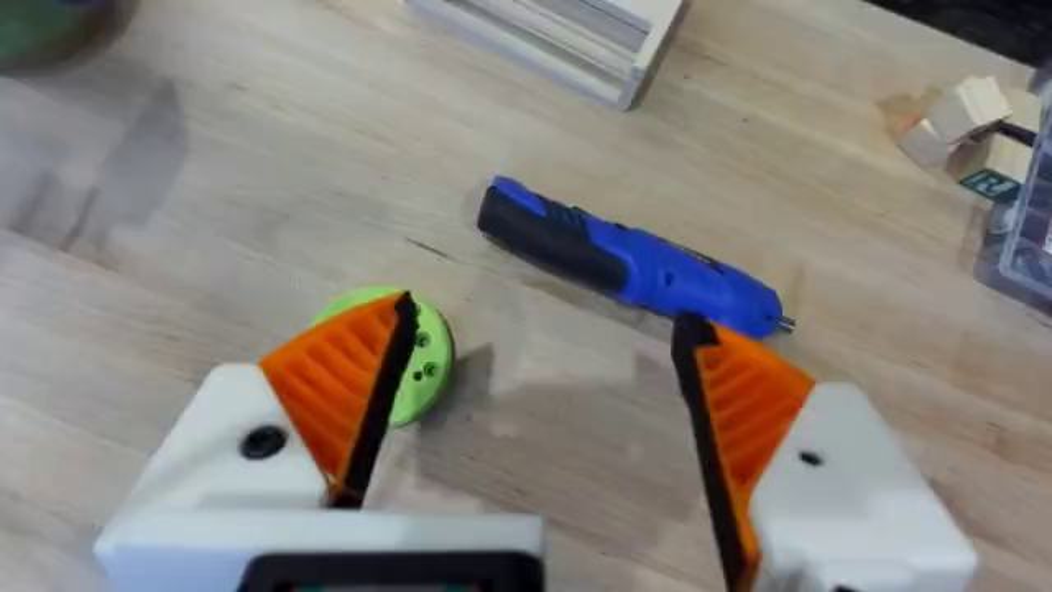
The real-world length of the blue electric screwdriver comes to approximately 22.0 cm.
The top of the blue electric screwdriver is 4.8 cm above the work surface.
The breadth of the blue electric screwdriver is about 4.6 cm.
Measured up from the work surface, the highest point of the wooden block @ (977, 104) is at 5.9 cm.
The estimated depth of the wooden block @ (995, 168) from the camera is 41.5 cm.
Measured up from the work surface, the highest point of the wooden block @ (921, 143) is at 2.8 cm.
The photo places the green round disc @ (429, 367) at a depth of 37.0 cm.
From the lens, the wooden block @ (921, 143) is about 42.7 cm away.
